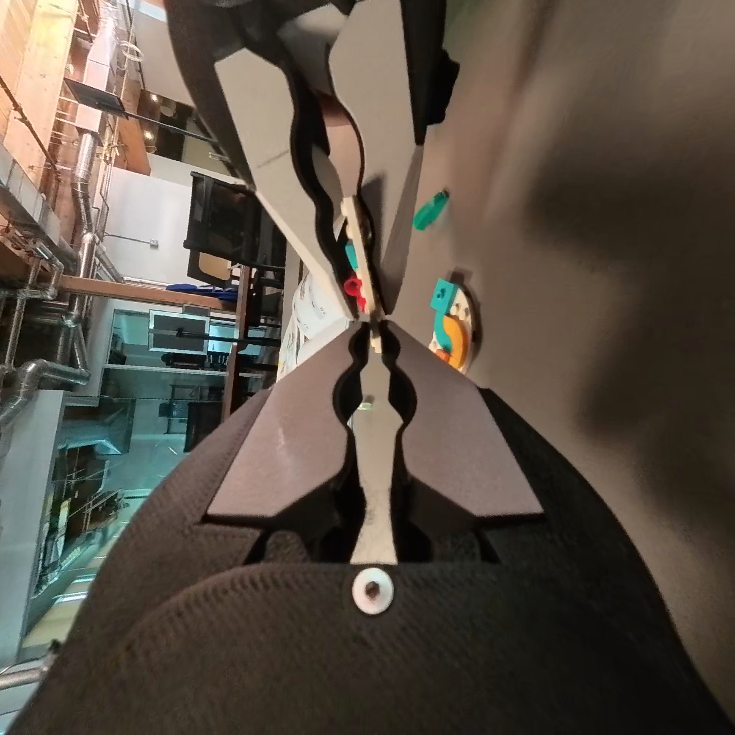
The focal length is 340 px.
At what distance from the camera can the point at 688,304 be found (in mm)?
88

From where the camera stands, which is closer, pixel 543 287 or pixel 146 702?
pixel 146 702

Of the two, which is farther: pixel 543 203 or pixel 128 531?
pixel 543 203

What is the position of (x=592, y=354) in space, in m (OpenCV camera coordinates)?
(0.075, -0.005, 0.111)

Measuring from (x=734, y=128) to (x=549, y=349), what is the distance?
0.07m

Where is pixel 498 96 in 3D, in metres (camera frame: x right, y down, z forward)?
(0.064, -0.132, 0.160)

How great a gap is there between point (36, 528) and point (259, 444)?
5.66 m

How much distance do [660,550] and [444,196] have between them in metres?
0.18

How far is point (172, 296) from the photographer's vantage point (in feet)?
15.60

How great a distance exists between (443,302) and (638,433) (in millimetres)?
106

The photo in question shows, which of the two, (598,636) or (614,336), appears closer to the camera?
(598,636)

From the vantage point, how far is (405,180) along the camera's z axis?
0.395 feet

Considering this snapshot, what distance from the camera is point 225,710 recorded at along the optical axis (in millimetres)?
41

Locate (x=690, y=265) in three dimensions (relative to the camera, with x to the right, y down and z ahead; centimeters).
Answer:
(8.6, -2.8, 8.8)

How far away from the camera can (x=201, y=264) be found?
2483 mm

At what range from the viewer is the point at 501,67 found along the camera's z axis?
0.16 metres

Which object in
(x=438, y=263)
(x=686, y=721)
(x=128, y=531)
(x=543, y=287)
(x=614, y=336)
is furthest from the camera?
(x=438, y=263)

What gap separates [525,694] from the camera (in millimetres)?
42

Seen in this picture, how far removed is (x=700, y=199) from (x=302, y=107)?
12.8 centimetres

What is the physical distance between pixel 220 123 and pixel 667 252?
15.4 cm

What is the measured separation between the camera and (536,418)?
129 millimetres

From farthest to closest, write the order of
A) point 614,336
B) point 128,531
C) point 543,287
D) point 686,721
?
1. point 543,287
2. point 614,336
3. point 128,531
4. point 686,721

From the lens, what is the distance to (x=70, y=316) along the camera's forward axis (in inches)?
176.55
